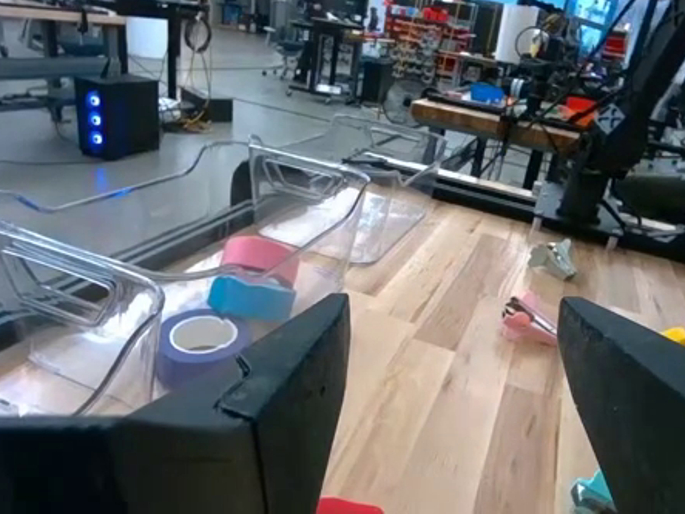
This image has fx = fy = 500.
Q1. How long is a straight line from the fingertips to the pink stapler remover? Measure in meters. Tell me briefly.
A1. Looks like 0.367 m.

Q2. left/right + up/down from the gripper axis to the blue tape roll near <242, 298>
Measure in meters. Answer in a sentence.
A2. Move 0.134 m to the left and 0.108 m down.

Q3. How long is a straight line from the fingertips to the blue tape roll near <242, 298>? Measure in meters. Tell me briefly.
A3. Looks like 0.287 m.

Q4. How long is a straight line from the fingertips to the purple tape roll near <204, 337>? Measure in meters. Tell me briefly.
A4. Looks like 0.274 m.

